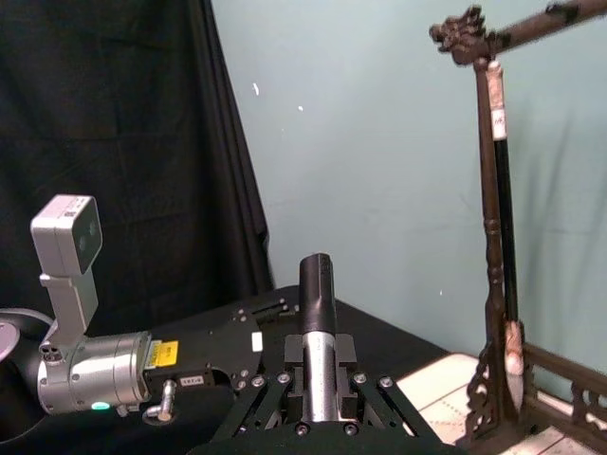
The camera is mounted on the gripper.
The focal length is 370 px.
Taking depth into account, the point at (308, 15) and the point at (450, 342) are 56.0 cm apart.
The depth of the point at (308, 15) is 62.2 cm.
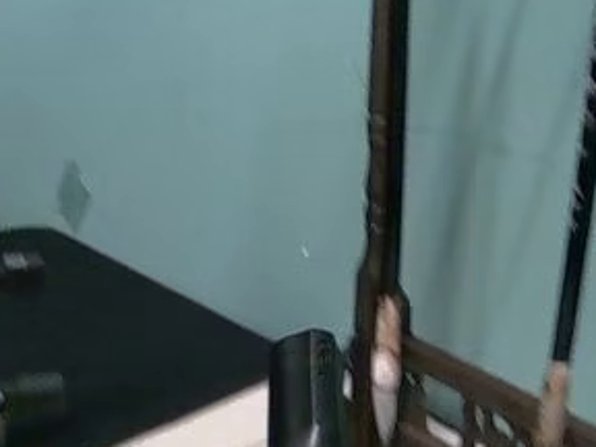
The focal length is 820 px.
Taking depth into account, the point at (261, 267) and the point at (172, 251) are 12.0 cm apart.
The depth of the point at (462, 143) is 45.7 cm.
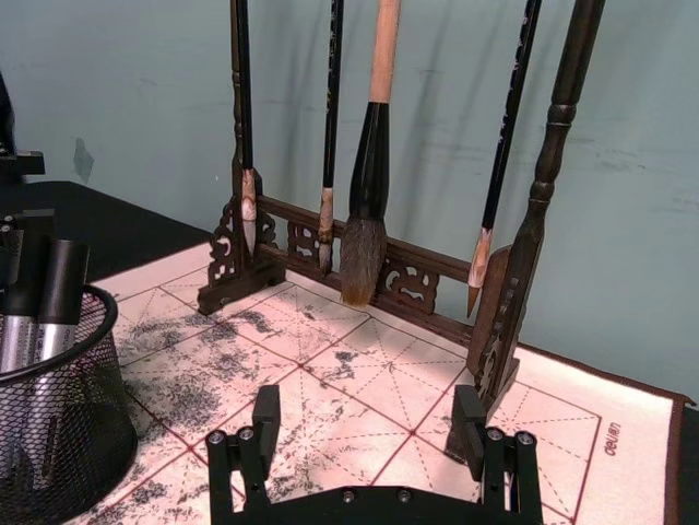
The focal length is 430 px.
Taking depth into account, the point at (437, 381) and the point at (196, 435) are 17.9 cm apart.
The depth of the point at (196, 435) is 27.3 cm.
